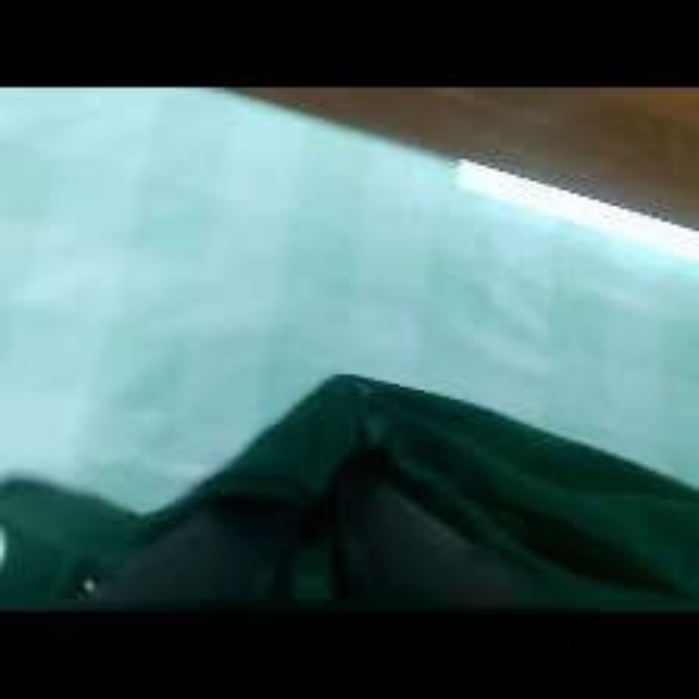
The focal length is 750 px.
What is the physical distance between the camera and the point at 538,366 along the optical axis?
412mm

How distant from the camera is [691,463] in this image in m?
0.422

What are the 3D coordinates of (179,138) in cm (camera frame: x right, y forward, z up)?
(-7.5, 38.3, 11.4)

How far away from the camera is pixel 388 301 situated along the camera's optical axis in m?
0.396

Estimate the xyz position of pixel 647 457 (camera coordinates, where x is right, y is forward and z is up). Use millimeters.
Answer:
(178, 415, -53)

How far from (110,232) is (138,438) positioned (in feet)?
0.332

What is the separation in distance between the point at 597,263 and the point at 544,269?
3.7 centimetres

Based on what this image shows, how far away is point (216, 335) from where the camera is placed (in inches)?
14.35

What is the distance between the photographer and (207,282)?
0.370 m

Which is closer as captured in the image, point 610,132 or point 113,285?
point 113,285

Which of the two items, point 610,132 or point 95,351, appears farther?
point 610,132

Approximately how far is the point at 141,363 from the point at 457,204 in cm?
19.6

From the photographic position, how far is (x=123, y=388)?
1.135 feet

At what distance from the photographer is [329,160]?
405 mm

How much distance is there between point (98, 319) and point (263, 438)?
95 mm

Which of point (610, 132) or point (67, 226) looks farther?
point (610, 132)

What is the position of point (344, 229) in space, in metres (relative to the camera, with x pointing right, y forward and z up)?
(0.010, 0.398, 0.070)

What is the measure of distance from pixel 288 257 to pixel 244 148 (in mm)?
63

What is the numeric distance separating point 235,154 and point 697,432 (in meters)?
0.302

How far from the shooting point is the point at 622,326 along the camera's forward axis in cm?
43.4

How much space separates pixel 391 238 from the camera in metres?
0.405
